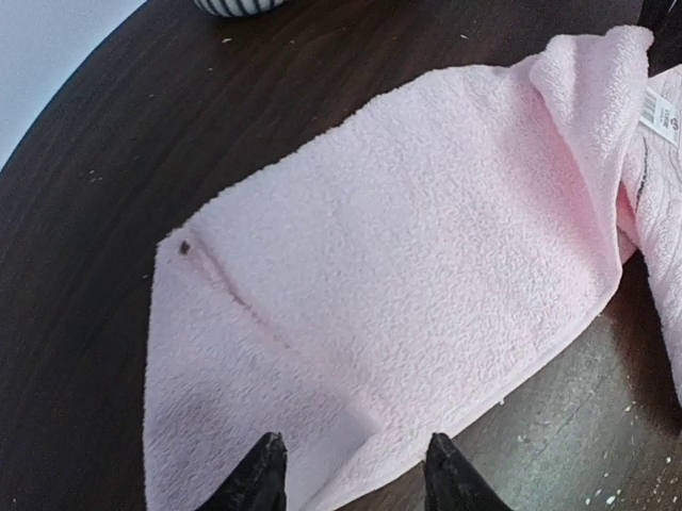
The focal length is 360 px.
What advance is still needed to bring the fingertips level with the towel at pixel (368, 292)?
The along-axis distance from the fingertips to the towel at pixel (368, 292) works out to 3.1 inches.
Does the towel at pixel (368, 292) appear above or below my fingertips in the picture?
In the picture, the towel at pixel (368, 292) is above the fingertips.
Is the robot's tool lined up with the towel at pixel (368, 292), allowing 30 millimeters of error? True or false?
True
